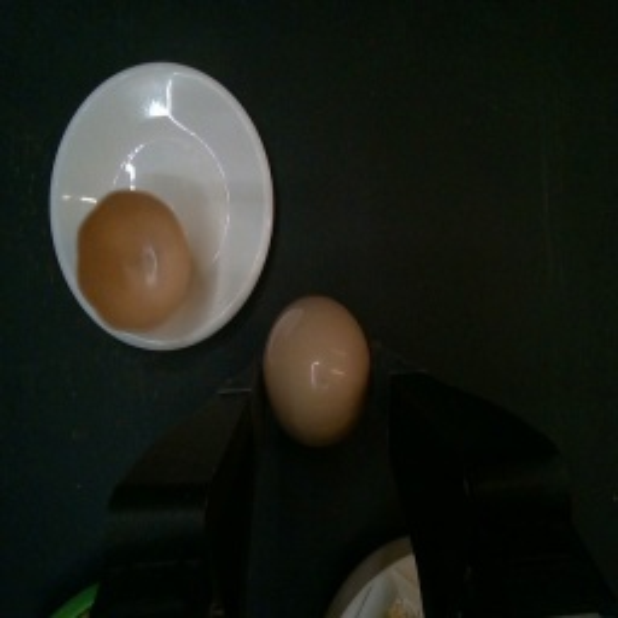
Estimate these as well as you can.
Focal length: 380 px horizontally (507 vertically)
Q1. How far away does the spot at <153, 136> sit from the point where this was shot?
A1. 18.3 centimetres, roughly.

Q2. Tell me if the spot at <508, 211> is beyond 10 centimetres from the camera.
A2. yes

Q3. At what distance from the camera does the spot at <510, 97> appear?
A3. Estimated at 19.8 centimetres.

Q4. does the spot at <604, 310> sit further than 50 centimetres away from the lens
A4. no

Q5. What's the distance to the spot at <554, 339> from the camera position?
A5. Somewhere near 19.4 centimetres.

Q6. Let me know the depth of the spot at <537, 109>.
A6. Approximately 19.8 centimetres.

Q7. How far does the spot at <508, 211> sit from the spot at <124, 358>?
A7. Around 20.1 centimetres.

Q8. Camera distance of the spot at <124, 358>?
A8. Close to 18.1 centimetres.

